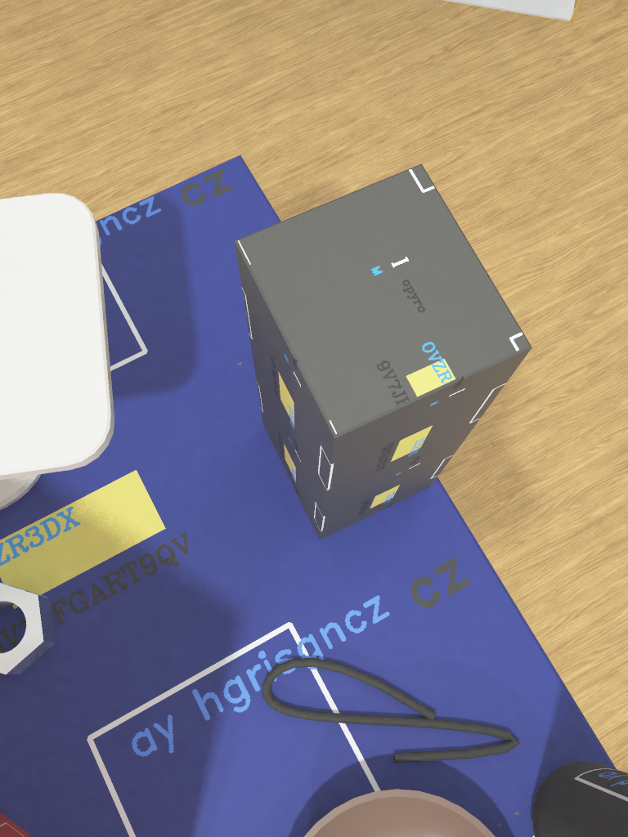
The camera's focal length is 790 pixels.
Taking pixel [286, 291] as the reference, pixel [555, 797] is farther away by 4.4 inches.
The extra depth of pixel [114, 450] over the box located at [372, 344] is 7.6 inches.
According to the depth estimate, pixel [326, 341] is 9.3 inches from the camera.
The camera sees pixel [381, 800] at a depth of 14.1 inches.
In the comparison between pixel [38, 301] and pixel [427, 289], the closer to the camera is pixel [427, 289].
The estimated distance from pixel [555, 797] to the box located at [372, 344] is 9.5 inches.
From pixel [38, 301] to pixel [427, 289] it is 6.2 inches.
